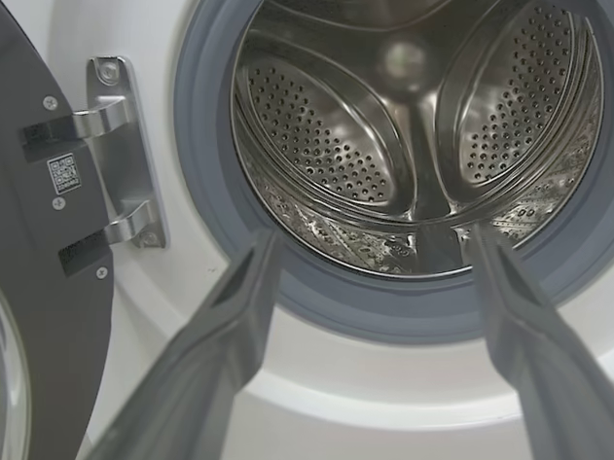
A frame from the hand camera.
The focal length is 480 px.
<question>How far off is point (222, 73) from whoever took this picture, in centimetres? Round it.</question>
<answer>Roughly 32 cm.</answer>
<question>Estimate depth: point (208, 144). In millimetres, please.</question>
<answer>Somewhere near 351 mm.</answer>
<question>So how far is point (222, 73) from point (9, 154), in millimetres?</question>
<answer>Close to 127 mm.</answer>
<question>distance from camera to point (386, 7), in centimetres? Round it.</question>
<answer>I'd estimate 61 cm.</answer>
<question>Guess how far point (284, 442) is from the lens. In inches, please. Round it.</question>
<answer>Roughly 18 in.</answer>
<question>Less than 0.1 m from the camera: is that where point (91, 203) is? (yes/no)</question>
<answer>No</answer>
